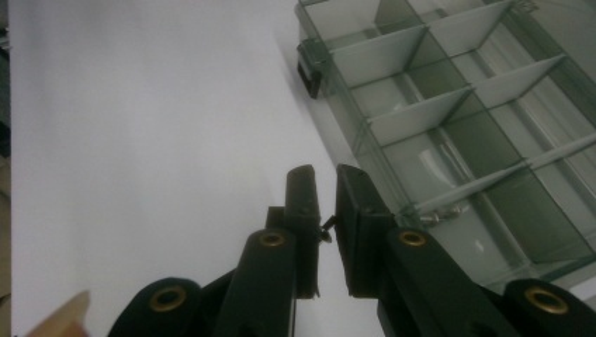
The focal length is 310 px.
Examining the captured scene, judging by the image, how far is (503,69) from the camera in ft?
0.720

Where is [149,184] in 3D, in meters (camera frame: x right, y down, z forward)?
(-0.089, 0.010, 0.183)

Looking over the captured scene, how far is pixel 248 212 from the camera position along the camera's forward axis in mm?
177

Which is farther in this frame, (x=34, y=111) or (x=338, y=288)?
(x=34, y=111)

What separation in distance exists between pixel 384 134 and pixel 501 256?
9.4 cm

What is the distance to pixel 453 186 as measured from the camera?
0.185 meters

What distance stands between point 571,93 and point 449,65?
78mm

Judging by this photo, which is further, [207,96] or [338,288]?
[207,96]

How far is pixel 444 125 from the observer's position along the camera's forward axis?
194 mm

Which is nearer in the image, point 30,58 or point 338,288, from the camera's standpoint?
point 338,288

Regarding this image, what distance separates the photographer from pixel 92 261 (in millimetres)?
166

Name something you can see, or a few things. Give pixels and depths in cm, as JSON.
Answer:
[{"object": "box wall", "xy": [366, 150], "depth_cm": 16.3}]

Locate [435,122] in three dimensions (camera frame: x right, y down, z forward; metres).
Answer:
(0.086, -0.028, 0.190)

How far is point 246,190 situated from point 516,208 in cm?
14.9

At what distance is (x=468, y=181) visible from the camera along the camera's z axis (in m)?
0.185

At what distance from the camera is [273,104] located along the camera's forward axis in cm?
20.6

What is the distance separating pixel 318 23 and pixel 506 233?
176 millimetres

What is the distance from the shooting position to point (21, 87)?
207 millimetres
